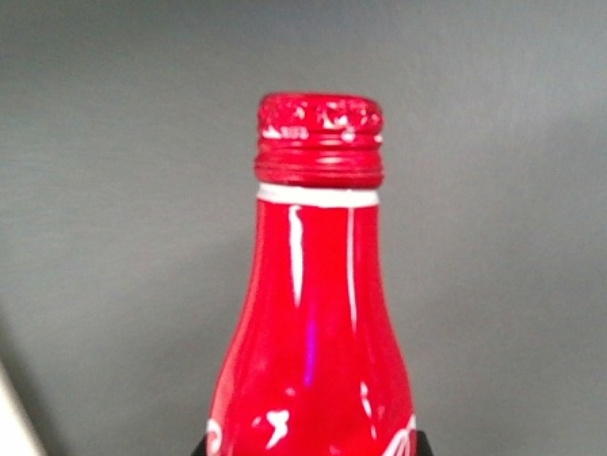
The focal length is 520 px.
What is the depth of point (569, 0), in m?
0.272
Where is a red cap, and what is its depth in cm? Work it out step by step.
Position in the image: (320, 135)
Opposite edges: (257, 137), (380, 143)
Apparent size = √((380 - 257)² + (143 - 137)²) = 123 px
Physical size ≈ 2.6 cm
Distance from the camera = focal length · physical size / apparent size = 520 · 2.6 / 123 = 11.0 cm
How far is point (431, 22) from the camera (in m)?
0.270
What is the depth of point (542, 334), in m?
0.299
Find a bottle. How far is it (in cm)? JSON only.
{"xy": [312, 399], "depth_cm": 10.5}
